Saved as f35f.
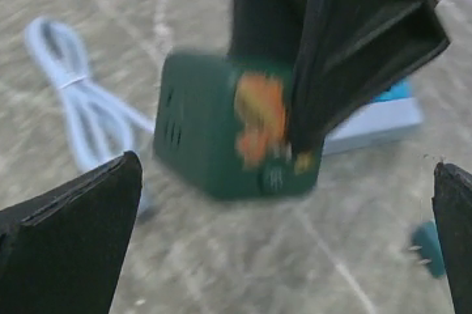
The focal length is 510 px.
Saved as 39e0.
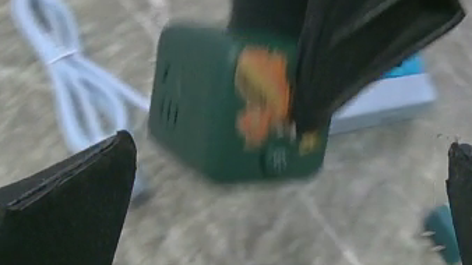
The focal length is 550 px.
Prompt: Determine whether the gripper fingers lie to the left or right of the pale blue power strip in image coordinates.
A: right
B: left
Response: B: left

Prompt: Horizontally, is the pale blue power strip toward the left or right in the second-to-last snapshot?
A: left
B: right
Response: B: right

